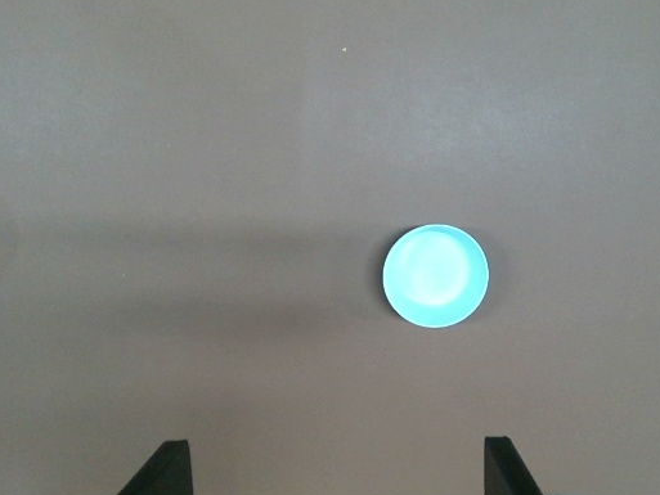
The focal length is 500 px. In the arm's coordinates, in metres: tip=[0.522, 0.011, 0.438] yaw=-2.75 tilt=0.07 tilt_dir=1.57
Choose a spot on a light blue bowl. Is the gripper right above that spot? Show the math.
Light blue bowl: pixel (435, 273)
Going straight down, the gripper lands at: (367, 250)
Offset right in the picture: about 0.080 m
Offset up in the picture: about -0.027 m
Picture right, in the arm's axes = (cos(yaw), sin(yaw)) = (cos(-2.75), sin(-2.75)) = (-0.924, -0.382)
Picture up, in the arm's axes = (-sin(yaw), cos(yaw)) = (0.382, -0.924)
Move = offset right * picture right + offset up * picture up = 0.080 * (-0.924, -0.382) + (-0.027) * (0.382, -0.924) = (-0.084, -0.006) m
Target = tip + move = (0.522, 0.011) + (-0.084, -0.006) = (0.438, 0.005) m
Length of the move = sqrt((-0.084)^2 + (-0.006)^2) = 0.084 m
Lined up (within 0.02 m)? 0.084 >= 0.02, so no
